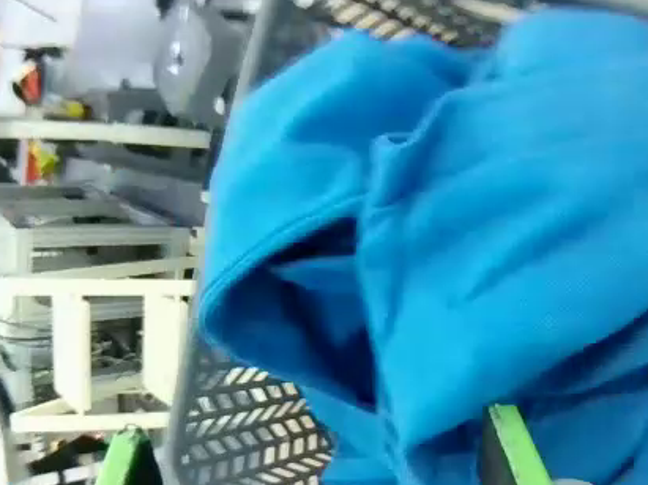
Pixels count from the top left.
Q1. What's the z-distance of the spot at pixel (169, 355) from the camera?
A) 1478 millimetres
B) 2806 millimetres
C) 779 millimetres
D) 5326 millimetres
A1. A) 1478 millimetres

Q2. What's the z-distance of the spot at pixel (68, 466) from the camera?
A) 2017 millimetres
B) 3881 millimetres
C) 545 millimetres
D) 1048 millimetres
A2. A) 2017 millimetres

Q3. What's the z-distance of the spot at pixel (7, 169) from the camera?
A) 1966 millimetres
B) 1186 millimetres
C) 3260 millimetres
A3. C) 3260 millimetres

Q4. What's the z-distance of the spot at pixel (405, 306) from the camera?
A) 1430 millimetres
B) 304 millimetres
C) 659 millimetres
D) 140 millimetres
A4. D) 140 millimetres

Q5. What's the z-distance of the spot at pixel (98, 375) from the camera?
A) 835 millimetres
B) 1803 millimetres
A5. B) 1803 millimetres

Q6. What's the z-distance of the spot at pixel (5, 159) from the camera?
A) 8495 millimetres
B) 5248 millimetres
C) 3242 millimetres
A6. C) 3242 millimetres

